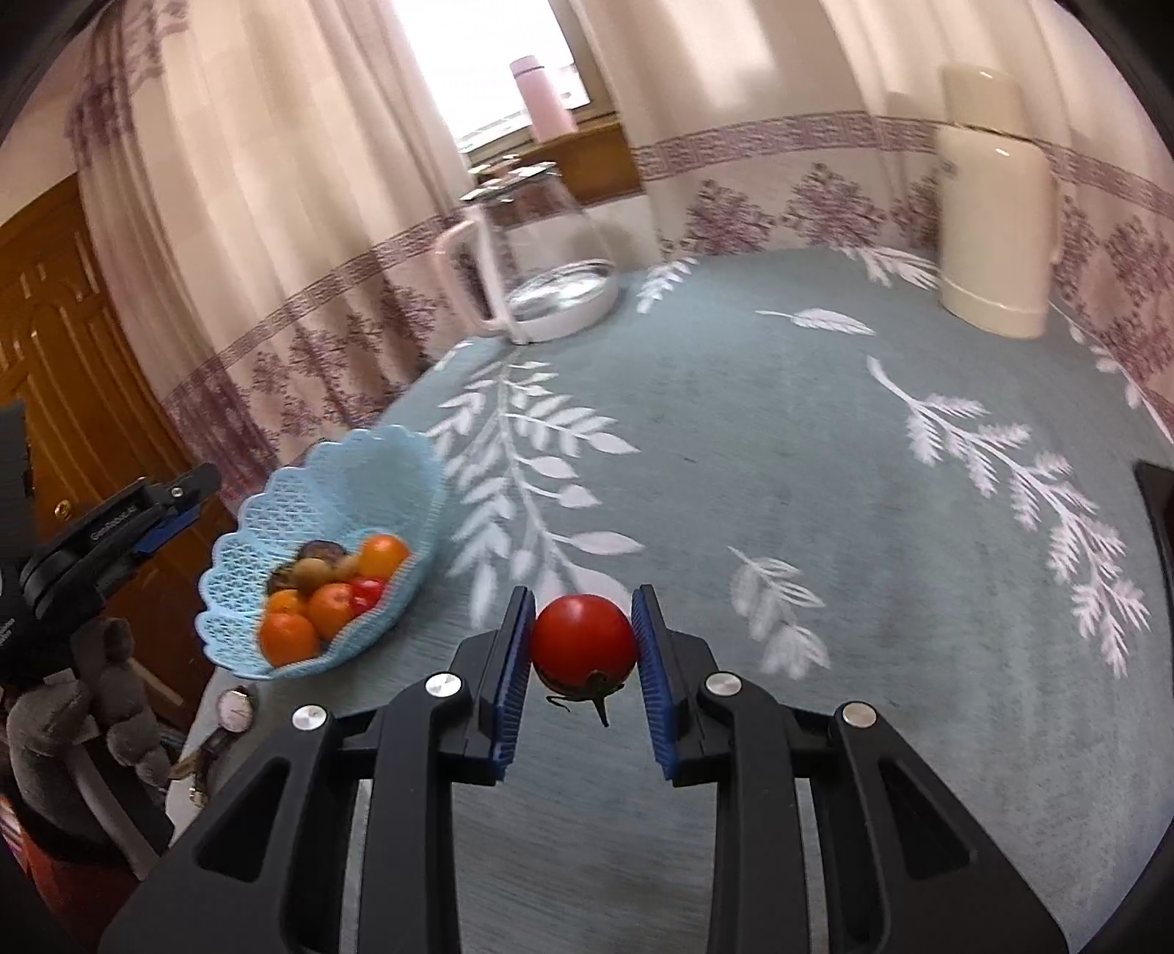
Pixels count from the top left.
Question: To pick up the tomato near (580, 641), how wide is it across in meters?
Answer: About 0.026 m.

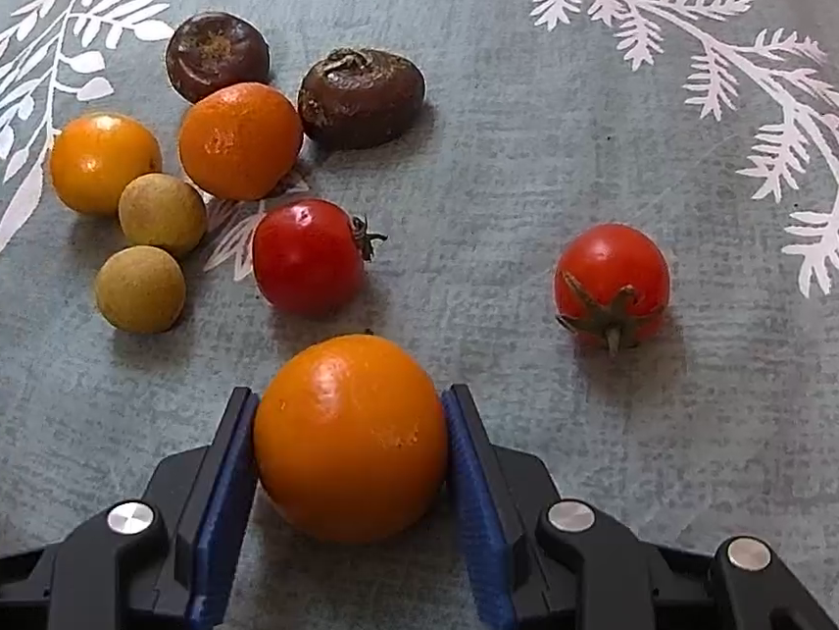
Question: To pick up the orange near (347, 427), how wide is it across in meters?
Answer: About 0.035 m.

